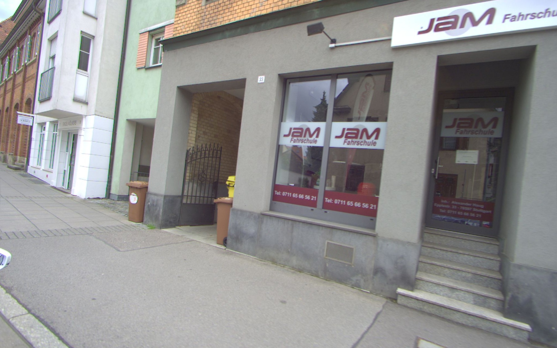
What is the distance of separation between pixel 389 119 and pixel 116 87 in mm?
9297

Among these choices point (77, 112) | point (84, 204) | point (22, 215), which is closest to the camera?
point (22, 215)

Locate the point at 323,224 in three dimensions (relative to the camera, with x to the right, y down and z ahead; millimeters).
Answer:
(700, 661, 4585)

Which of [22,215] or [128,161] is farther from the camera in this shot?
[128,161]

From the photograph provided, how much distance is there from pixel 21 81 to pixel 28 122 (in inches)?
236

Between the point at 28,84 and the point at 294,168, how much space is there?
1805 cm

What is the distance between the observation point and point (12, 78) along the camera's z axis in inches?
745

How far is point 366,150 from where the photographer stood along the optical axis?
443cm

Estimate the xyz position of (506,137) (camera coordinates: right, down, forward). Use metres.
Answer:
(3.49, -0.66, 4.40)

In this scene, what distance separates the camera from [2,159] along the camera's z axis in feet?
66.8

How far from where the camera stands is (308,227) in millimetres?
4560

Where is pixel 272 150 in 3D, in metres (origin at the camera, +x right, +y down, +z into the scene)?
(-0.13, -0.53, 5.13)

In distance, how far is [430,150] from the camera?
13.9ft

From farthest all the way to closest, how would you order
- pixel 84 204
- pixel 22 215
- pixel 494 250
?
pixel 84 204
pixel 22 215
pixel 494 250

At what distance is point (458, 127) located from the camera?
4753 millimetres

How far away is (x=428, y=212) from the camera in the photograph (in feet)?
16.1

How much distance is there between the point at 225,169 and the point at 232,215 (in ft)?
10.7

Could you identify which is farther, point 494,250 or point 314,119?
point 314,119

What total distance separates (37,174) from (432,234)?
1630 centimetres

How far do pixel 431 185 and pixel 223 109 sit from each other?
5.67m

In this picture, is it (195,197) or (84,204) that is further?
(84,204)

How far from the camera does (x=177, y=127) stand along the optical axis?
21.6ft

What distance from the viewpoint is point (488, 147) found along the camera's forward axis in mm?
7365
